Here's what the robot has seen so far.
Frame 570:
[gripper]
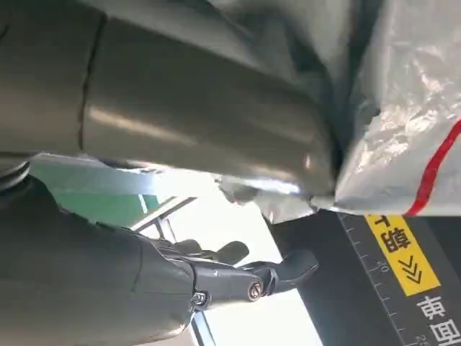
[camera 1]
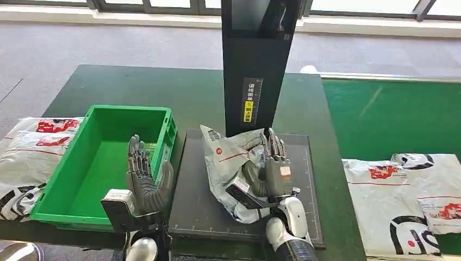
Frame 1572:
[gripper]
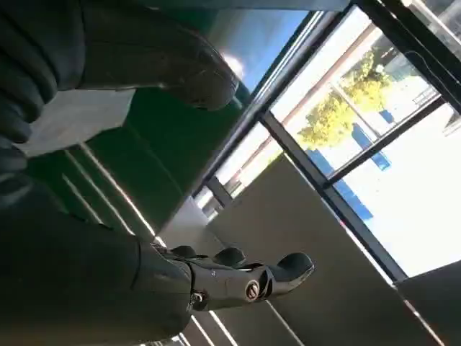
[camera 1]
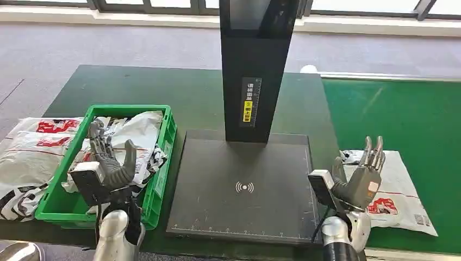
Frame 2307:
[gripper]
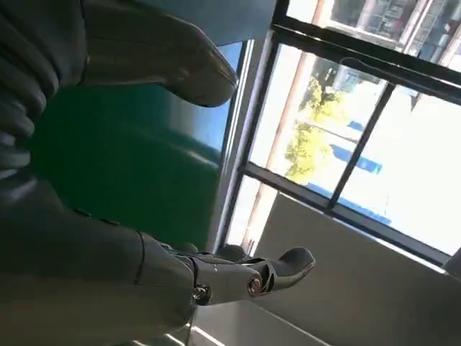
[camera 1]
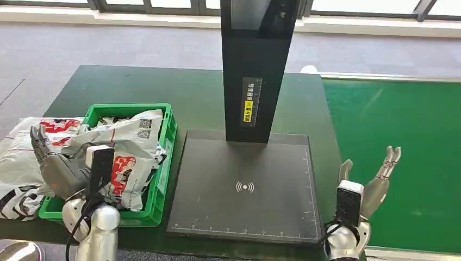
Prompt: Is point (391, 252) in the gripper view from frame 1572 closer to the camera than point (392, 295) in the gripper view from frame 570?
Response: No

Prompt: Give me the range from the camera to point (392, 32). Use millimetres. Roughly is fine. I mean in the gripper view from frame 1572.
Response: 2352

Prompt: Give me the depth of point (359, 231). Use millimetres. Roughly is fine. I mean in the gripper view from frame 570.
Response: 223

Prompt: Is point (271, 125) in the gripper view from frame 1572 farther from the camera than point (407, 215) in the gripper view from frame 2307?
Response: Yes

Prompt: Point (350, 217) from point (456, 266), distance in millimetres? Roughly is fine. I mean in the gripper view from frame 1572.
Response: 952

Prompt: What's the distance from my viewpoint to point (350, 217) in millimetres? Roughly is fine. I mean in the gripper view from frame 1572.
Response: 3063

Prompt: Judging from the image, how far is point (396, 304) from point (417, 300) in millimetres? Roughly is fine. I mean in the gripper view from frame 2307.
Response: 211

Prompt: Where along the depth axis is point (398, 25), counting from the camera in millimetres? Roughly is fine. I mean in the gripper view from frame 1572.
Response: 2326

